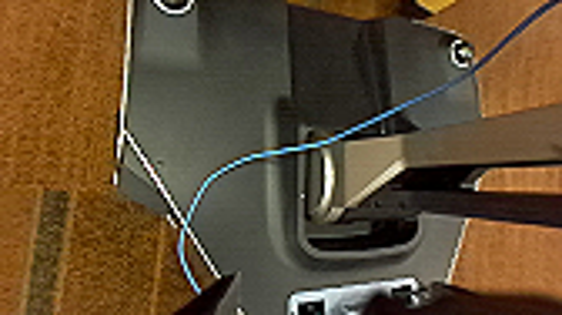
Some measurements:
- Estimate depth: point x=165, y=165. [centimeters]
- 37.6 cm.
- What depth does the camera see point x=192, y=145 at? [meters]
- That's 0.389 m.
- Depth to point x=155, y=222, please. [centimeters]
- Close to 65.3 cm.
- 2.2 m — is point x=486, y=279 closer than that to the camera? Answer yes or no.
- yes
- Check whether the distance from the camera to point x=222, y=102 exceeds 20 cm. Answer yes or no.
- yes
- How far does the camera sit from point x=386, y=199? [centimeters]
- Somewhere near 30.9 cm.
